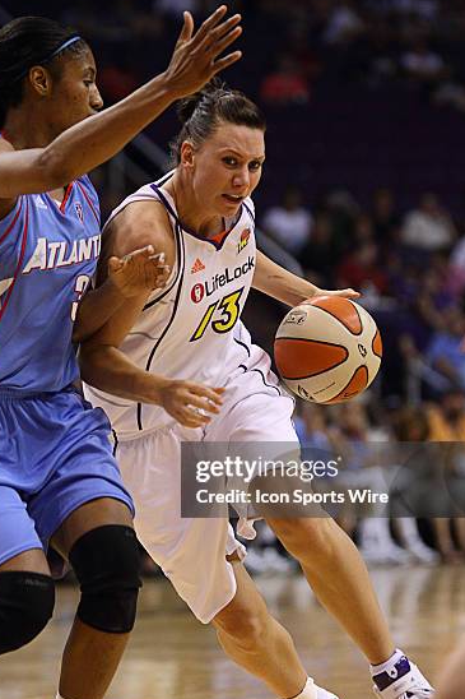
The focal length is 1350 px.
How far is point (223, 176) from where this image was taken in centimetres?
421

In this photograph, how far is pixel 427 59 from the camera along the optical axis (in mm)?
16985

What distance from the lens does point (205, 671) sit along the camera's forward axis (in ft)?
20.2

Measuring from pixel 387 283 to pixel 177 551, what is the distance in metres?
9.11

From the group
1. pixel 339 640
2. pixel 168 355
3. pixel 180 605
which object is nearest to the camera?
pixel 168 355

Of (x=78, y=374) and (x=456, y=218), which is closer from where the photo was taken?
(x=78, y=374)

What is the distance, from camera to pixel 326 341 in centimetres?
441

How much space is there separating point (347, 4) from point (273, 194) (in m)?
4.03

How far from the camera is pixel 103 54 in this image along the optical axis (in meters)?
15.0

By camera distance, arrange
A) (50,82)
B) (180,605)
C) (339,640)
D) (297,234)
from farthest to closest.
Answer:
(297,234) → (180,605) → (339,640) → (50,82)

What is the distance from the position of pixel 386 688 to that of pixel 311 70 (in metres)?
12.9

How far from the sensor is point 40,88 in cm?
366

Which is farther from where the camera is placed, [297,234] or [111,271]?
[297,234]

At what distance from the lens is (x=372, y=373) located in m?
4.51

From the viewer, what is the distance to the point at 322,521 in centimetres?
414

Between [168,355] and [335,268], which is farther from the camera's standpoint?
[335,268]

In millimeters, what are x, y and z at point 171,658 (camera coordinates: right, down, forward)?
(-297, 1501, 6572)

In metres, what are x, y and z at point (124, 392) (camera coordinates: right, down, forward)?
(-0.30, 0.12, 3.73)

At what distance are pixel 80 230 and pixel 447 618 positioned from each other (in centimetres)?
493

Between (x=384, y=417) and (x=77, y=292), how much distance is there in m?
8.52

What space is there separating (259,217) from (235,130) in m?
9.76

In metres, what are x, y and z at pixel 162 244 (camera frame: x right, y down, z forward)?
(-0.21, -0.32, 4.13)

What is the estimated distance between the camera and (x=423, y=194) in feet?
50.9
